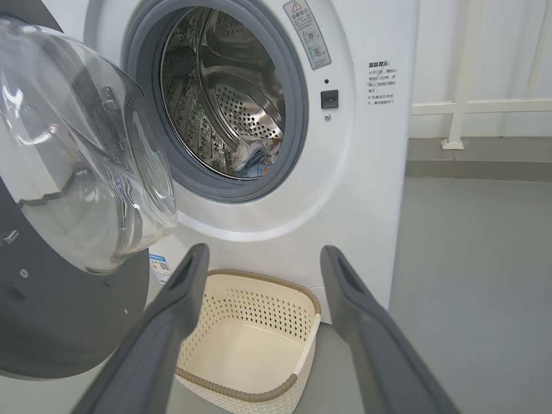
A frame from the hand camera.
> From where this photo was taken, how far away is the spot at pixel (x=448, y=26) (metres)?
About 0.894 m
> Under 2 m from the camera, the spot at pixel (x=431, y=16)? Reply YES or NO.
YES
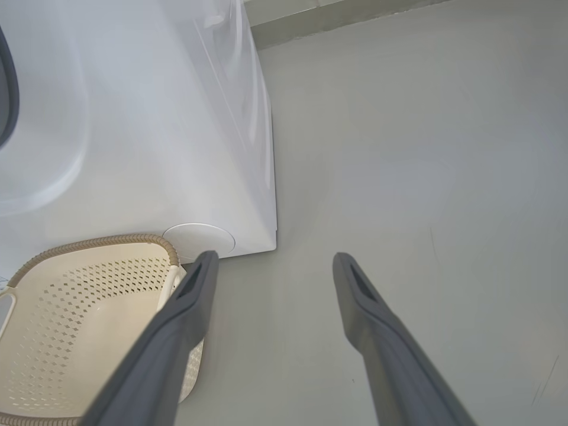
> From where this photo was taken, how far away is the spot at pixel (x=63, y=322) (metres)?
About 0.428 m
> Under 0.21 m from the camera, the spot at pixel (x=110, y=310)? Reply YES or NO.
NO
